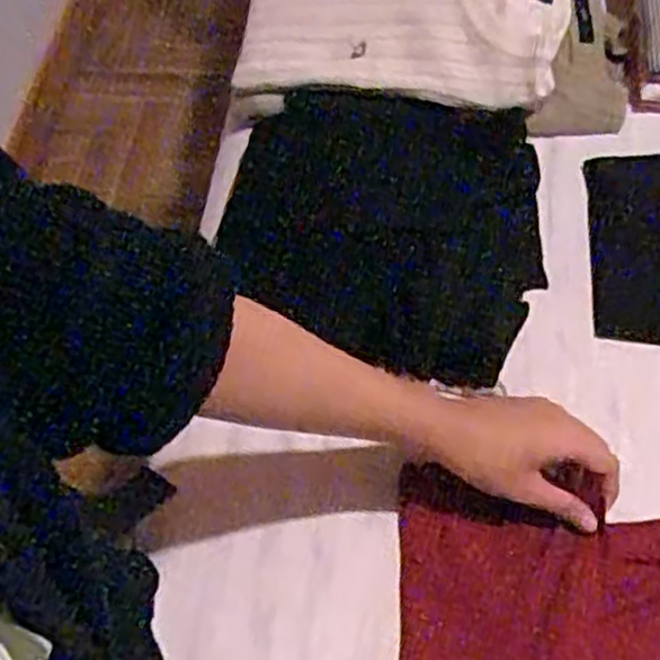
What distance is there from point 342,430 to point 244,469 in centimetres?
13.2

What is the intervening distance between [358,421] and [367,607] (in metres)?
0.13

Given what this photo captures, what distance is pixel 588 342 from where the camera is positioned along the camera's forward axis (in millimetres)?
618

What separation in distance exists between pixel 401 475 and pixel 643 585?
0.16m

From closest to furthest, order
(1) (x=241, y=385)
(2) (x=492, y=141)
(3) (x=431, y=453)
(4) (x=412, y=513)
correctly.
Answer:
(1) (x=241, y=385) → (3) (x=431, y=453) → (4) (x=412, y=513) → (2) (x=492, y=141)

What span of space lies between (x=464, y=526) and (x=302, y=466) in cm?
11.5

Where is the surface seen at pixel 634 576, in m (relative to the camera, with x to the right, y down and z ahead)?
(0.187, 0.150, 0.527)

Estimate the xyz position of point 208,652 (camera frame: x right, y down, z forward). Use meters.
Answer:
(-0.071, 0.192, 0.547)

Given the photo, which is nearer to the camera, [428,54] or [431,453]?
[431,453]

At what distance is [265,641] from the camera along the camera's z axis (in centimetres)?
54.5

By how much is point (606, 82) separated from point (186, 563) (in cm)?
49.8

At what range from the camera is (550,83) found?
67.2 cm

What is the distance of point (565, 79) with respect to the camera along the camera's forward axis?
0.69 metres

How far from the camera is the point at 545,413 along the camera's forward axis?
1.748 ft

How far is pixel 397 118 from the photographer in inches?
27.87

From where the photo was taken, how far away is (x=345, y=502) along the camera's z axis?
1.911 ft

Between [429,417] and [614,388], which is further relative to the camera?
[614,388]

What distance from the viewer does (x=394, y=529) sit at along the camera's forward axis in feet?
1.82

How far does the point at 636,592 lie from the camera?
1.719 ft

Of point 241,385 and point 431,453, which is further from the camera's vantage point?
point 431,453

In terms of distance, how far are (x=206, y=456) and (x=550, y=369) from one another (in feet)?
0.81

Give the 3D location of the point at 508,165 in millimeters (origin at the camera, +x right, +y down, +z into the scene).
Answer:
(147, -136, 684)

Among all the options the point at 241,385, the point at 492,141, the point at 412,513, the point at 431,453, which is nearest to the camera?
the point at 241,385
